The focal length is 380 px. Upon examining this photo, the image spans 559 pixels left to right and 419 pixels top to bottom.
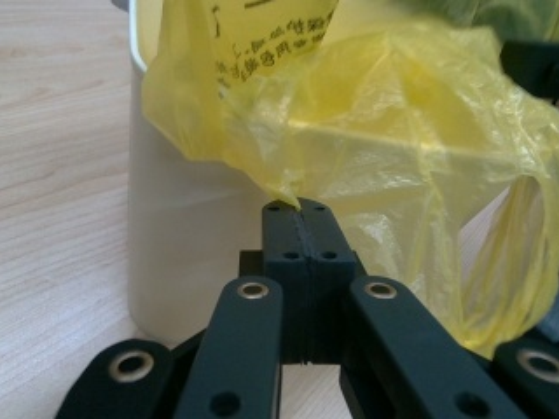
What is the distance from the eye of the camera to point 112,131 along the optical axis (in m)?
0.289

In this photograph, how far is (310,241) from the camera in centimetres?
8.9

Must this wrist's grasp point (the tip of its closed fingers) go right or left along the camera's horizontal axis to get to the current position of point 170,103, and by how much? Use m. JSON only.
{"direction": "left", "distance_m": 0.030}

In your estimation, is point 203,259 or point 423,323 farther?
point 203,259

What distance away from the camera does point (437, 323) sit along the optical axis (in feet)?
0.213

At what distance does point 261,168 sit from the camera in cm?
10.7

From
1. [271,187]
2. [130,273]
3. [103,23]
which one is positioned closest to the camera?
[271,187]

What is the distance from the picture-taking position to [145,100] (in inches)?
3.76

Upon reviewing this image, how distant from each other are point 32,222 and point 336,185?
0.184 m

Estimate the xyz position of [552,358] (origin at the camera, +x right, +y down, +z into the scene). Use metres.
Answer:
(0.041, 0.023, 0.059)

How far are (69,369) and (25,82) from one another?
242mm

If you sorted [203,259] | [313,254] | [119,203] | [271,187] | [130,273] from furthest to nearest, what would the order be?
[119,203], [130,273], [203,259], [271,187], [313,254]

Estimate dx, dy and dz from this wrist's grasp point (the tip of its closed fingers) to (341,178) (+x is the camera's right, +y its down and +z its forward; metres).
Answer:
(0.018, -0.018, 0.013)

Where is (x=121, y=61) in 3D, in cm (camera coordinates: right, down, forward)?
(-15.6, -14.5, 36.2)

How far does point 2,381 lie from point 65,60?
0.935 ft

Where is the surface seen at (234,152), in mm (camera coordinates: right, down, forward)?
(-12, -16, 104)

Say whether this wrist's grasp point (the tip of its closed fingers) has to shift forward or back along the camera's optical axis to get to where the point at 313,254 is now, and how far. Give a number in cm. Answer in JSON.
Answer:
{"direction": "back", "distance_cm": 3.0}

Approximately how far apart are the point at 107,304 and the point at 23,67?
0.239 meters

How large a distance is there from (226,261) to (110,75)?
271 millimetres

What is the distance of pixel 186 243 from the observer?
14.7cm

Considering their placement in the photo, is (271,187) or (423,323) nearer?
(423,323)

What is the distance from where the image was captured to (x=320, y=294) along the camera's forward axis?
0.268 ft

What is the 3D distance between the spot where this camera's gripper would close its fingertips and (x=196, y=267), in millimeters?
60

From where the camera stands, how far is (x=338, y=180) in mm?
127

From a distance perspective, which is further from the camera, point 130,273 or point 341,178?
point 130,273

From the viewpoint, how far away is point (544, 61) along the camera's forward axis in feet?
0.556
